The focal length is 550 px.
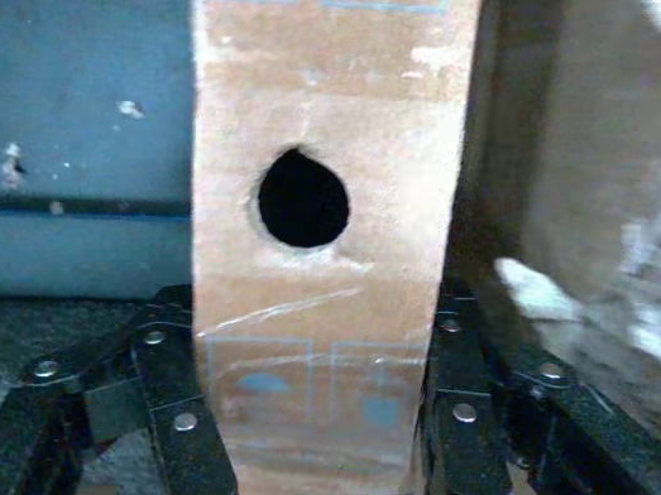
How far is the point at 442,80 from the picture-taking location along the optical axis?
9.5 centimetres

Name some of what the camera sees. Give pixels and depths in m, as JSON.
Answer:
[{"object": "box", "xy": [325, 105], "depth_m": 0.096}]

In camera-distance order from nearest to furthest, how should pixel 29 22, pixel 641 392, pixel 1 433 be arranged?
pixel 1 433 → pixel 641 392 → pixel 29 22

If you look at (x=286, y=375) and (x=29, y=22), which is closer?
(x=286, y=375)

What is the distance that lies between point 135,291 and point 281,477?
0.436ft

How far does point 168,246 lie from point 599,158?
0.161 m

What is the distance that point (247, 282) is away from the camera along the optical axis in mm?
105

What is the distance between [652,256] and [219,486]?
0.099 metres

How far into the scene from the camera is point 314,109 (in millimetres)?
96

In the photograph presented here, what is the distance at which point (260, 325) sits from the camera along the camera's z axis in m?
0.108

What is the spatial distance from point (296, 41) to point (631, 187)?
0.081 meters

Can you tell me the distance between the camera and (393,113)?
97mm

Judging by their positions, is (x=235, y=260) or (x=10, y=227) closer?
(x=235, y=260)

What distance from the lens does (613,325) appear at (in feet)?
0.428

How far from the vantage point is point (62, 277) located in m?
0.221

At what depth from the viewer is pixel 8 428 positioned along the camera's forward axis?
0.283ft

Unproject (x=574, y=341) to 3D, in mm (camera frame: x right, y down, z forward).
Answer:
(61, 24, 143)

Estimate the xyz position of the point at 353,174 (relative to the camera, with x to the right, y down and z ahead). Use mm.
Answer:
(4, -13, 100)
